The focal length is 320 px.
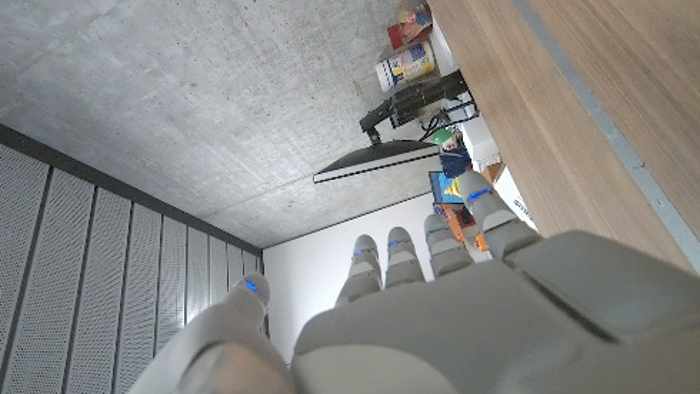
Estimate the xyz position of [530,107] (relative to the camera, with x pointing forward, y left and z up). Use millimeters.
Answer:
(396, -206, 95)

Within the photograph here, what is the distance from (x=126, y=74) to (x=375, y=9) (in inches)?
36.09

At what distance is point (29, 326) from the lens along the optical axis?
1.008 metres

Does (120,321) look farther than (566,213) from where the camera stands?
Yes

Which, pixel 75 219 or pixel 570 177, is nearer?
pixel 570 177

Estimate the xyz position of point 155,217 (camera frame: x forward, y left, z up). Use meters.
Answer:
(1.691, 1.119, -0.109)

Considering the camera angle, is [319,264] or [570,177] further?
[319,264]

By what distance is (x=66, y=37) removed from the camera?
917 mm

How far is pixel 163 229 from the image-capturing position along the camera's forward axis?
1.735 meters

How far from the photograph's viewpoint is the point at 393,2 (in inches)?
44.27

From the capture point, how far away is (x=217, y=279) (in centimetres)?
206.3

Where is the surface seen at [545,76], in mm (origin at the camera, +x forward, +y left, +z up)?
(340, -190, 109)

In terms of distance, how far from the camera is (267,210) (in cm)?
217.7

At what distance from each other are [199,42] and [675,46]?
3.877 feet

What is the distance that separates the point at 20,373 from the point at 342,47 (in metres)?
1.560

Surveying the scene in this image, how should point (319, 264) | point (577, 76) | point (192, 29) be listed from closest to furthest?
point (577, 76), point (192, 29), point (319, 264)

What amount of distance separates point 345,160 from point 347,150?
767 mm

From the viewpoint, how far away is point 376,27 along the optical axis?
1.192 metres

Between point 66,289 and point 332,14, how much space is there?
4.675 feet

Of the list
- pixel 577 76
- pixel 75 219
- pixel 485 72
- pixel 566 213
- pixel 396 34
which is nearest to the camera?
pixel 577 76

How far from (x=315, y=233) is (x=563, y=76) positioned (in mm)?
2414

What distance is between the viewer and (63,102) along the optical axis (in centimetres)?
109.2

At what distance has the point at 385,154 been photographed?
968 millimetres
